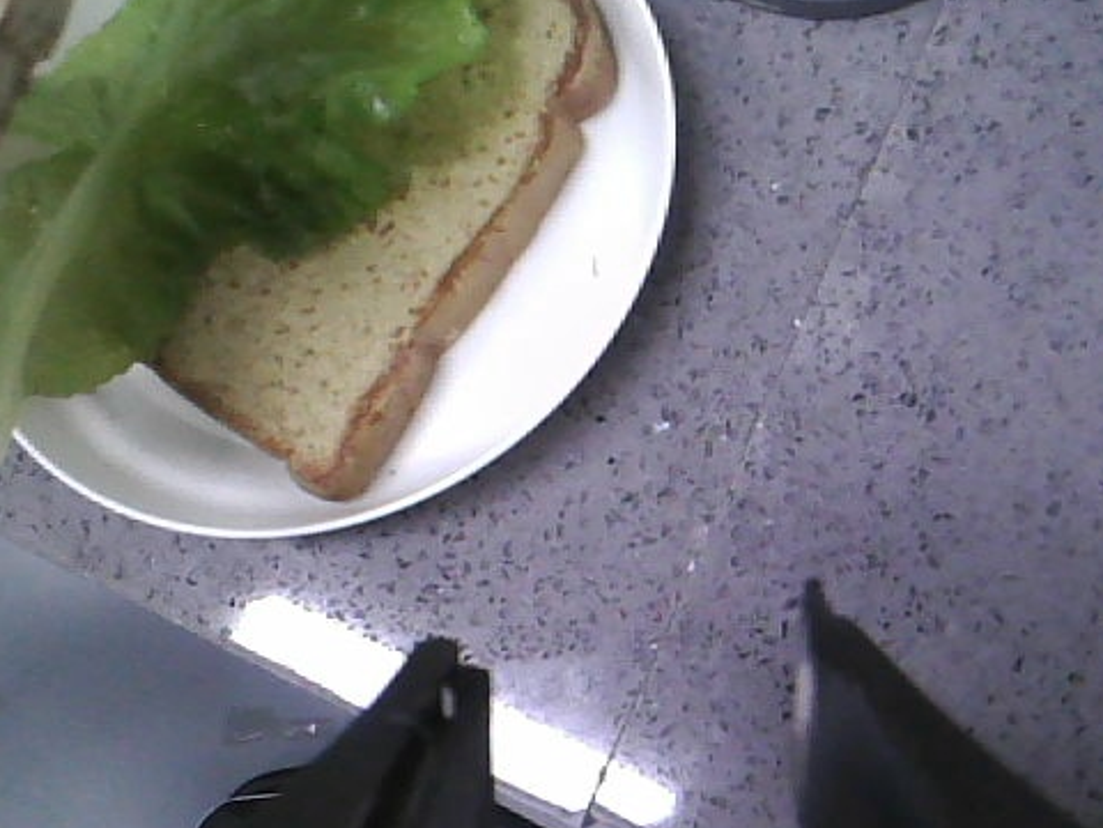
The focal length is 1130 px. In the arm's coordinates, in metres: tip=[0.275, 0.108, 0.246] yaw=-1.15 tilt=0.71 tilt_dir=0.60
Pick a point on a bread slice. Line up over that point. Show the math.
Bread slice: pixel (311, 355)
Spot straight below the gripper: (741, 759)
Gap right in the picture ≈ -0.091 m
Gap up in the picture ≈ 0.089 m
Picture right, in the arm's axes = (cos(yaw), sin(yaw)) = (cos(-1.15), sin(-1.15)) = (0.408, -0.913)
Picture up, in the arm's axes = (-sin(yaw), cos(yaw)) = (0.913, 0.408)
Move = gap right × picture right + gap up × picture up = -0.091 × (0.408, -0.913) + 0.089 × (0.913, 0.408) = (0.044, 0.119) m
Goal = tip + move = (0.275, 0.108) + (0.044, 0.119) = (0.319, 0.227) m
Length of the move = √(0.044² + 0.119²) = 0.127 m
Lined up already (within 0.02 m)? 0.127 ≥ 0.02, so no
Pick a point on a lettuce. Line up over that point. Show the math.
Lettuce: pixel (230, 113)
Spot straight below the gripper: (741, 759)
Gap right in the picture ≈ -0.104 m
Gap up in the picture ≈ 0.141 m
Picture right, in the arm's axes = (cos(yaw), sin(yaw)) = (cos(-1.15), sin(-1.15)) = (0.408, -0.913)
Picture up, in the arm's axes = (-sin(yaw), cos(yaw)) = (0.913, 0.408)
Move = gap right × picture right + gap up × picture up = -0.104 × (0.408, -0.913) + 0.141 × (0.913, 0.408) = (0.086, 0.152) m
Goal = tip + move = (0.275, 0.108) + (0.086, 0.152) = (0.361, 0.260) m
Length of the move = √(0.086² + 0.152²) = 0.175 m
Lined up already (within 0.02 m)? 0.175 ≥ 0.02, so no
